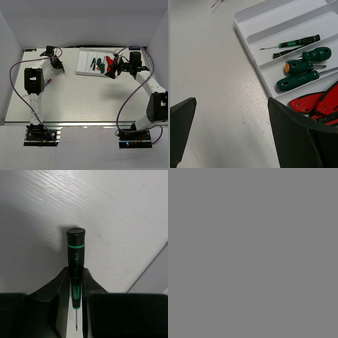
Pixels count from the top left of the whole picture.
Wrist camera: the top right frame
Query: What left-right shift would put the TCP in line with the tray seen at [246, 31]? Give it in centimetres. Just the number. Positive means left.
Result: -3
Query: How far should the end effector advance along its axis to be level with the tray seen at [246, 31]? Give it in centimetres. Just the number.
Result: 28
